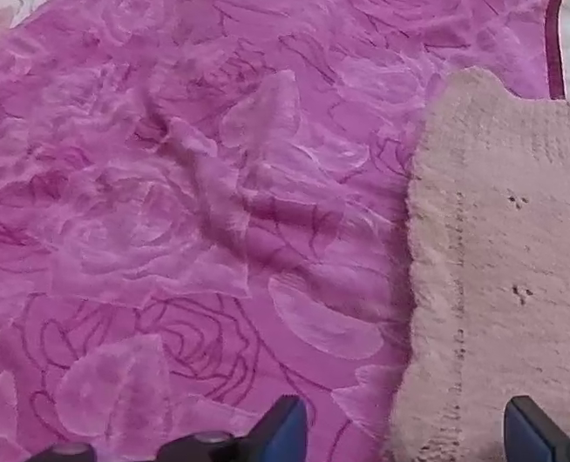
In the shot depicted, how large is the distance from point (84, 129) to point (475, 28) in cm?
23.8

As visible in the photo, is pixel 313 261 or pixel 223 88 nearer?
pixel 313 261

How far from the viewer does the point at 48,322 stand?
0.802 feet

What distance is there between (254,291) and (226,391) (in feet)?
0.150

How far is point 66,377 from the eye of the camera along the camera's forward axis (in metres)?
0.223

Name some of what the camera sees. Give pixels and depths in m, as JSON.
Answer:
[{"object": "bed cover", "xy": [135, 239], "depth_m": 0.273}]

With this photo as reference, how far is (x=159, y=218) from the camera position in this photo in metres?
0.283

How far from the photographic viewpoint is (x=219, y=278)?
0.249 metres

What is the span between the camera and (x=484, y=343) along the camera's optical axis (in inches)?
7.67

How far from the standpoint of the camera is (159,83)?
364 millimetres

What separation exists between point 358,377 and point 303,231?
7.3cm

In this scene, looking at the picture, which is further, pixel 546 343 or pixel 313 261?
pixel 313 261

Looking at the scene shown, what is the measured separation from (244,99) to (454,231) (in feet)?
0.460

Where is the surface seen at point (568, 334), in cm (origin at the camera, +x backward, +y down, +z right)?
(-19.3, 3.4, 9.1)

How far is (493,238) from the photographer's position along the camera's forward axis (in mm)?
227

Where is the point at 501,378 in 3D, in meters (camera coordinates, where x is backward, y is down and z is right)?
(-0.182, 0.044, 0.064)

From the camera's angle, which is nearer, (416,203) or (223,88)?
(416,203)

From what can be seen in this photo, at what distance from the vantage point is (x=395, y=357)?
21.4 centimetres
